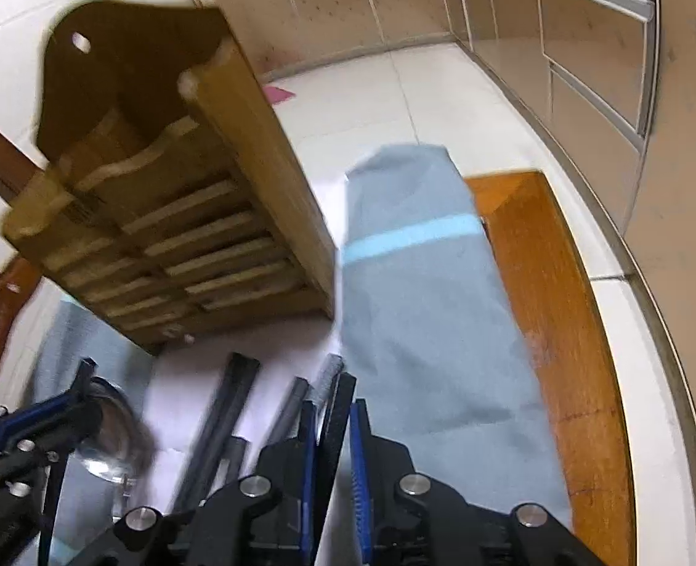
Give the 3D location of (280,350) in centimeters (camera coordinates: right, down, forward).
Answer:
(-3.6, 3.6, 19.8)

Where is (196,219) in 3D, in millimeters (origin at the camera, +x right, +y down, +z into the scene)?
(-62, -27, 145)

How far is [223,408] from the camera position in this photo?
0.18 meters

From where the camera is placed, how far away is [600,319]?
163 millimetres

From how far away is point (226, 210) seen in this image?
14.3 cm

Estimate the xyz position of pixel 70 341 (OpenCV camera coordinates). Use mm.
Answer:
(-237, 45, 259)

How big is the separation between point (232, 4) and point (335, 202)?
1988 millimetres

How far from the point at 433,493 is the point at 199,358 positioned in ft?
0.59

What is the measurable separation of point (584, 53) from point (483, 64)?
3.035 feet

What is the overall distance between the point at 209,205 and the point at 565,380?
16.8 centimetres

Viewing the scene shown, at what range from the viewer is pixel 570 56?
58.3 centimetres

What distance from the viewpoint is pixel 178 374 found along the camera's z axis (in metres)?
0.21

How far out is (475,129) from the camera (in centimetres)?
106.5

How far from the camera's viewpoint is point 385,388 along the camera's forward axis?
16.4 centimetres

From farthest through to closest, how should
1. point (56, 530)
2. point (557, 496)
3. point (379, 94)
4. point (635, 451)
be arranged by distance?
point (379, 94) → point (635, 451) → point (56, 530) → point (557, 496)

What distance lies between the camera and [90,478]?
0.598 ft

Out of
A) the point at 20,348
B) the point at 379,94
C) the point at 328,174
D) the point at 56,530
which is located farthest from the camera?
the point at 379,94

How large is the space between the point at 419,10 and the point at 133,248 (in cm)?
204.4

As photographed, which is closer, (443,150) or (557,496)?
(557,496)

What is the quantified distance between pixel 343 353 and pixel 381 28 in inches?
80.01

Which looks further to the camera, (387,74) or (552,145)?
(387,74)

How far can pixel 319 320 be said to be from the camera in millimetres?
202
